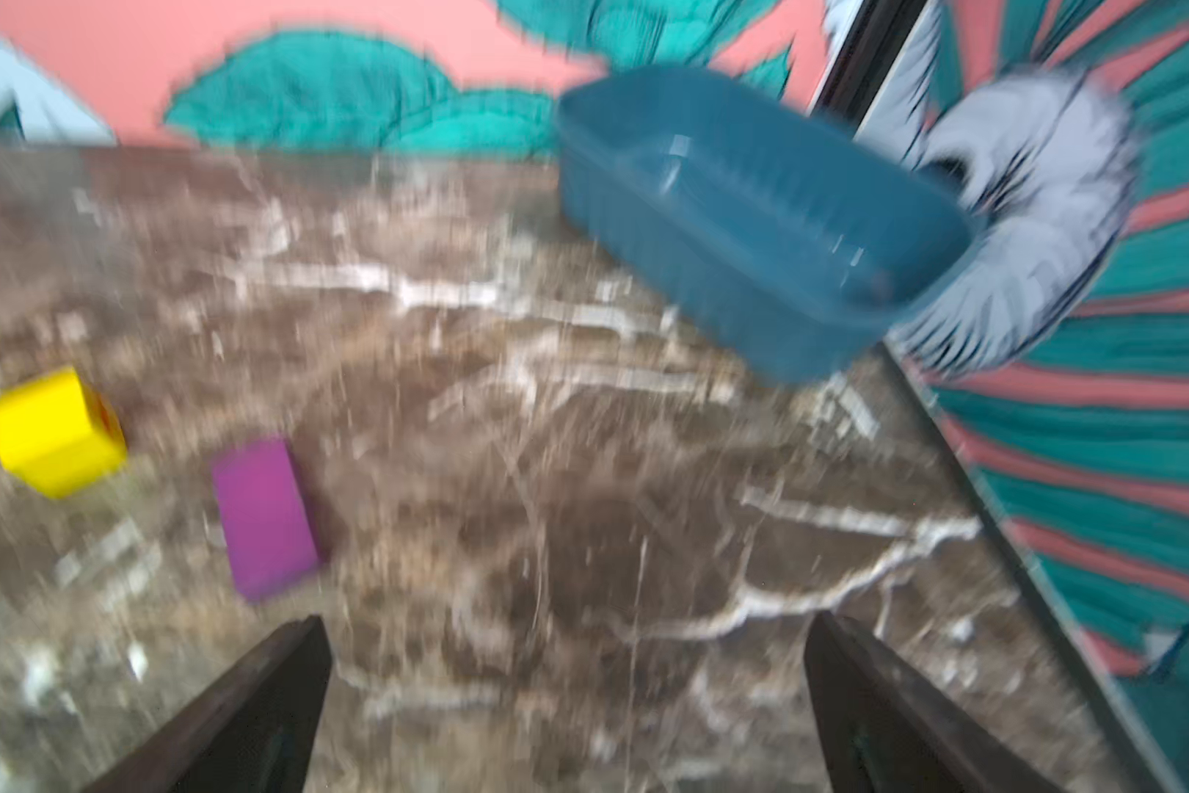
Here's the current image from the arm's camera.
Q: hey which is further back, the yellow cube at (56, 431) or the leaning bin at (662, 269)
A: The leaning bin.
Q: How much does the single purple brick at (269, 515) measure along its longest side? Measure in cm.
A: Approximately 6.2 cm.
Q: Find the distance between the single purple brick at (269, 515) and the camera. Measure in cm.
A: Approximately 20.0 cm.
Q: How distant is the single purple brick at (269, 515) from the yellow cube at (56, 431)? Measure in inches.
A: Approximately 3.5 in.
